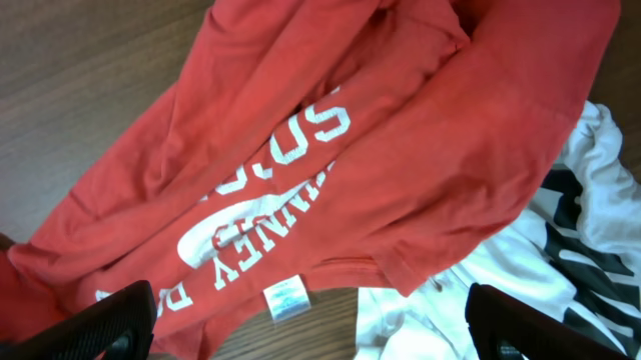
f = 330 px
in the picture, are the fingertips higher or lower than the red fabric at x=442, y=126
lower
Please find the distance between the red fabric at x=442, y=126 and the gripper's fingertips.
19.1 centimeters
